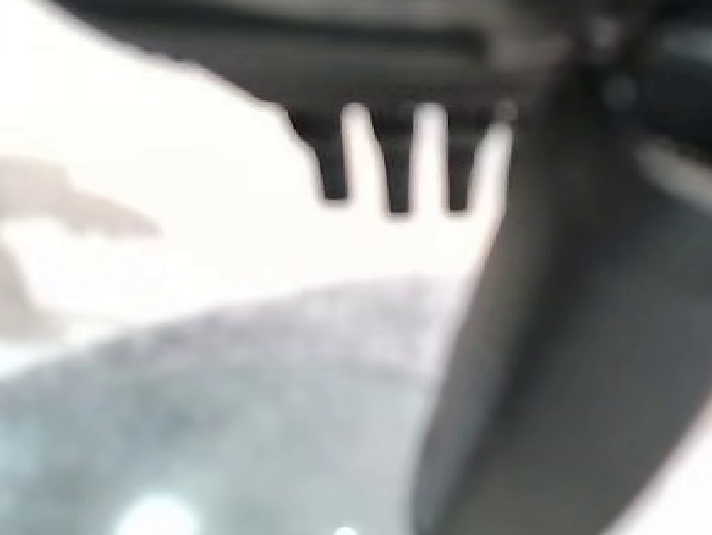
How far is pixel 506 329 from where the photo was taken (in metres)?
0.06

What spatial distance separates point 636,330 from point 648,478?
0.094 feet

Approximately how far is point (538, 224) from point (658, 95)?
0.67 inches

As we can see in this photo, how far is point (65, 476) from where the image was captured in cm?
16.2

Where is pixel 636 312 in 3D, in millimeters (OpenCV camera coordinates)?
(28, 4, 47)

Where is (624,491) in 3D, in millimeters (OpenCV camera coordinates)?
(37, 31, 66)

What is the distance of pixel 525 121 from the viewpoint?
0.06m

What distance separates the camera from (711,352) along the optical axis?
1.91 inches

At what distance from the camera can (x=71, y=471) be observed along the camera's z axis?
164mm

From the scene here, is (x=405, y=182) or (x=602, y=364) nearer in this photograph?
(x=602, y=364)

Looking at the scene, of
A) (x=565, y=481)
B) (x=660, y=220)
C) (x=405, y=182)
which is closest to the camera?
(x=660, y=220)

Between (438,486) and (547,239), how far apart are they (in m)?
0.05

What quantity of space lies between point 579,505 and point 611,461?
0.01 meters

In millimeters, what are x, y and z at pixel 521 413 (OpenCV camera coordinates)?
(20, 18, 61)

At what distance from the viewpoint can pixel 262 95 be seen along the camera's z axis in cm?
7.3

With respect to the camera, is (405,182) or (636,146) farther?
(405,182)

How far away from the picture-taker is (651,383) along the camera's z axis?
5.2 centimetres

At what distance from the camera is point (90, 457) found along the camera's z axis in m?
0.17

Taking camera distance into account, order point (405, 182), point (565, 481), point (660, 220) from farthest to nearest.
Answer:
point (405, 182) > point (565, 481) > point (660, 220)

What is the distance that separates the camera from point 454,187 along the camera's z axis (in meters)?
0.14

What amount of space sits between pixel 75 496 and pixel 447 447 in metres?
0.13

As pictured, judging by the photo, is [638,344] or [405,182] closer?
[638,344]
